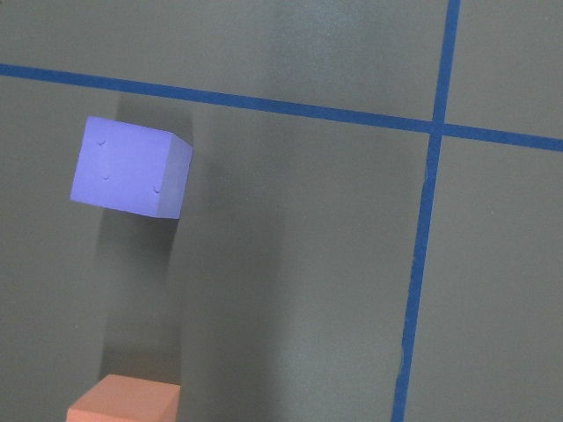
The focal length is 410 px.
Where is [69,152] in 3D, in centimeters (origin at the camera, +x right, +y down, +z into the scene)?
(-17.8, -4.8, 34.0)

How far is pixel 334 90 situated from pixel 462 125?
10.9 cm

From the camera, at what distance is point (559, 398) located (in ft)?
1.063

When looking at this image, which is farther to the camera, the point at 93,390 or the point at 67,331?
the point at 67,331

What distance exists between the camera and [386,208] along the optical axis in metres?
0.332

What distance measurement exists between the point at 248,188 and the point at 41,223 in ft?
0.576

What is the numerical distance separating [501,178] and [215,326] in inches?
10.39

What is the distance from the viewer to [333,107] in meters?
0.336

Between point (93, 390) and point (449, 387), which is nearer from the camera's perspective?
point (93, 390)

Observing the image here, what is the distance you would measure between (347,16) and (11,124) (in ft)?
0.973

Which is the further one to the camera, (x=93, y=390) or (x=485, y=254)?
(x=485, y=254)

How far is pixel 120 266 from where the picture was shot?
13.21 inches

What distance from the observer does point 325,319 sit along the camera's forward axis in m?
0.331

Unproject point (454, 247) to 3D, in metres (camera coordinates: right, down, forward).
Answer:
(0.140, 0.031, 0.330)

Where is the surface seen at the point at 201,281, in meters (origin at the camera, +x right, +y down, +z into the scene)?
(-0.066, 0.059, 0.334)

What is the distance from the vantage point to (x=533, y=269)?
32.8 centimetres

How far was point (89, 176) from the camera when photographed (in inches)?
10.49

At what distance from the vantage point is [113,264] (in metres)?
0.336

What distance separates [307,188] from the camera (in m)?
0.334

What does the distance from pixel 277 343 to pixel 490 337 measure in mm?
172

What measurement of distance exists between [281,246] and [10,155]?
0.789 ft
